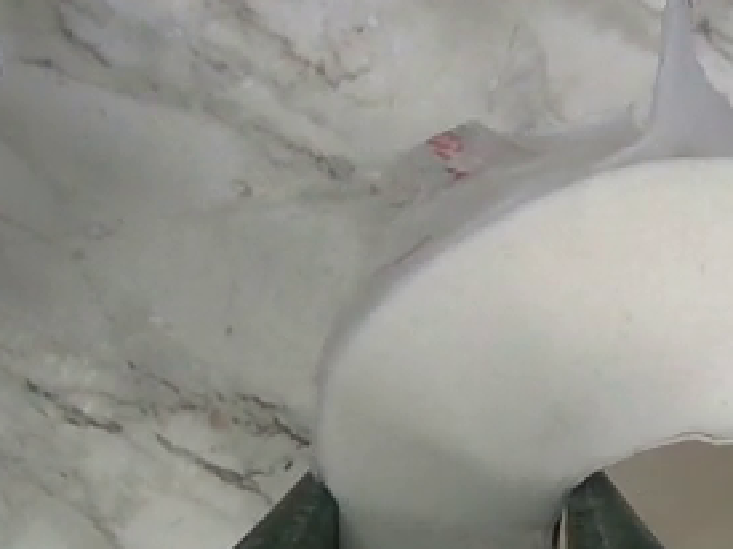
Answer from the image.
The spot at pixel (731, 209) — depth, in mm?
~126mm
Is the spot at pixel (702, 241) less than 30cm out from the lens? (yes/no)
Yes
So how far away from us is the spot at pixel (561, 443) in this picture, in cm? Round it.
~13cm
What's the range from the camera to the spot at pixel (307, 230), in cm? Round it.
~32cm
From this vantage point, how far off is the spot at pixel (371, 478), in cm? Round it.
~13cm
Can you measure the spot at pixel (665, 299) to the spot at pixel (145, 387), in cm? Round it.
~22cm
